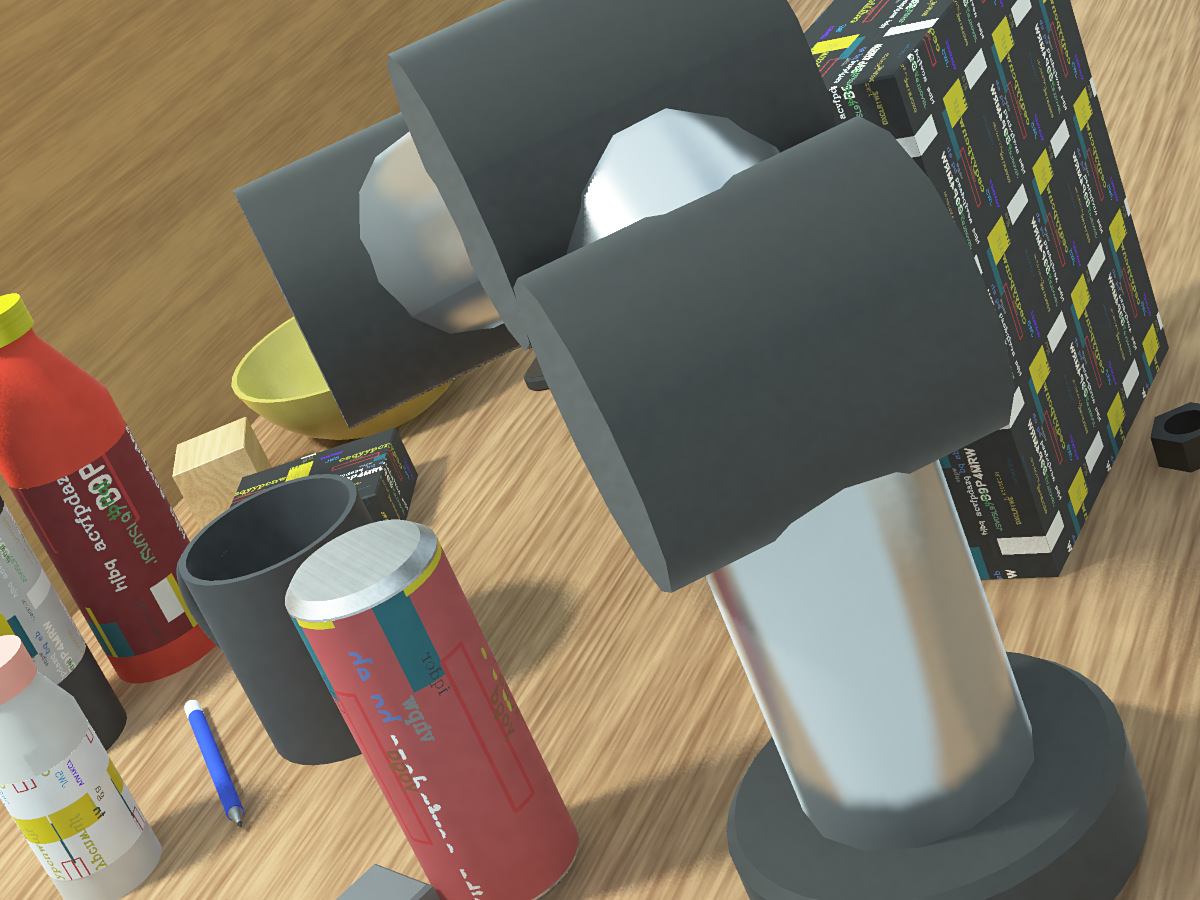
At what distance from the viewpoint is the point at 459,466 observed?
1034 millimetres

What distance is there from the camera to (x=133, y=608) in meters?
0.937

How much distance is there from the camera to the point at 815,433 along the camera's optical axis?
20.95 inches

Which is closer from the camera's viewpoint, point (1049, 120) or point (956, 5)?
point (956, 5)

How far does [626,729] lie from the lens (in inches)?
30.58

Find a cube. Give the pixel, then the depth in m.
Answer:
(217, 468), 1.056 m

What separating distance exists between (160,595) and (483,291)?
331mm

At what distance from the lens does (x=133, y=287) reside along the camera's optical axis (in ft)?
4.966

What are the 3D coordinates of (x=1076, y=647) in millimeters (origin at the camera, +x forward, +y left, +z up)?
(717, -164, -68)

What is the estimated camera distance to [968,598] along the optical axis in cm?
58.8

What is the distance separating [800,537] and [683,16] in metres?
0.148

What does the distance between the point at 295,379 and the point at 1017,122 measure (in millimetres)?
521

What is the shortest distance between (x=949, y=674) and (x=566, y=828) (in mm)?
180

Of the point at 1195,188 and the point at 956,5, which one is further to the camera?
the point at 1195,188

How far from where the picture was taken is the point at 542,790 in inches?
27.53

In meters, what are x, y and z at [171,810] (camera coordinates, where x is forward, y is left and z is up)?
(0.849, 0.174, -0.146)

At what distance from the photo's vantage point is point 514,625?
2.873 ft

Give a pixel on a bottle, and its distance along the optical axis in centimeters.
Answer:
(93,504), 91.6 centimeters

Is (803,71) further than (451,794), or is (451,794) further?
(451,794)
